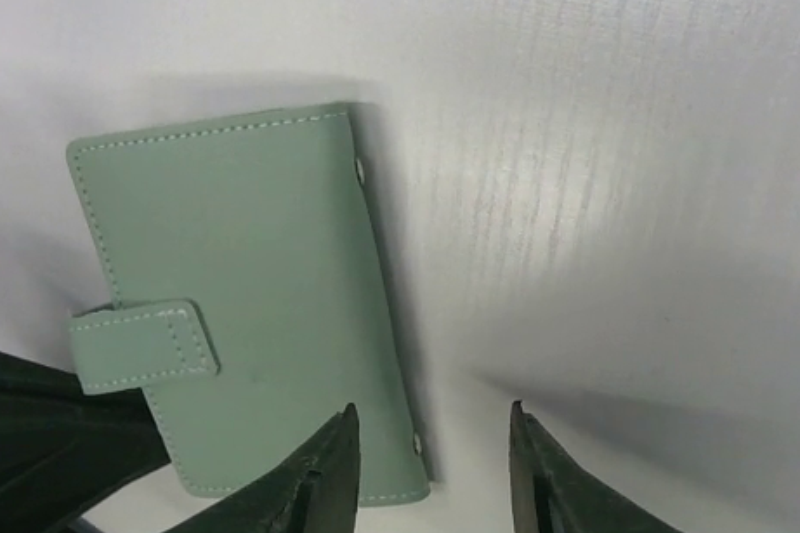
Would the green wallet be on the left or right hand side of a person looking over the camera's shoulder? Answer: left
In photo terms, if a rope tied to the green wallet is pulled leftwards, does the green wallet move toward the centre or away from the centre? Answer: away from the centre
